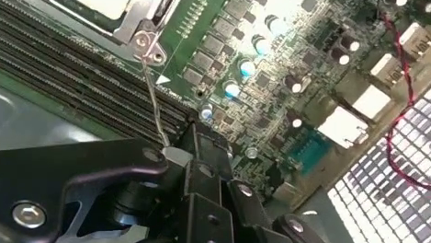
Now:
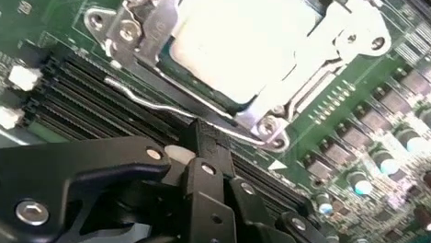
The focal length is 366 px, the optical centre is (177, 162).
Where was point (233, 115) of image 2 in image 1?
[112, 32]
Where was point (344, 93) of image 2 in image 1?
[199, 8]
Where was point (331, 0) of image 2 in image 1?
out of view
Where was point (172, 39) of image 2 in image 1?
out of view
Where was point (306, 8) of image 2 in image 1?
out of view
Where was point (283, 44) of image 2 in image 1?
out of view
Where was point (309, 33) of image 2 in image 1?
out of view
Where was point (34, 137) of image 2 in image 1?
out of view
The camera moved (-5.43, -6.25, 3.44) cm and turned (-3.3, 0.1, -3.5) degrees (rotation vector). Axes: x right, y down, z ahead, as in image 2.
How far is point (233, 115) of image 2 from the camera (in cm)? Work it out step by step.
Match in image 1: (112, 32)
Lens distortion: small
With the camera's turn undone = (112, 32) rotated by (3.3, -0.1, 3.5) degrees = (119, 4)
Disparity in x = 119 − 233 = -114 px
Pixels from centre = 119 − 177 = -58 px
Depth = (focal length × move right − pixels from centre × move ahead) / disparity = (366 × (-5.43) − (-58) × 3.44) / (-114) = (-1987.38 − (-199.52)) / (-114) = -1787.86 / (-114) = 15.7 cm
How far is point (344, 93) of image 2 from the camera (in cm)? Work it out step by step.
Match in image 1: (199, 8)
Lens distortion: small
With the camera's turn undone = (199, 8) rotated by (3.3, -0.1, 3.5) degrees = (209, -16)
Disparity in x = 209 − 344 = -135 px
Pixels from centre = 209 − 177 = 32 px
Depth = (focal length × move right − pixels from centre × move ahead) / disparity = (366 × (-5.43) − 32 × 3.44) / (-135) = (-1987.38 − 110.08) / (-135) = -2097.46 / (-135) = 15.5 cm
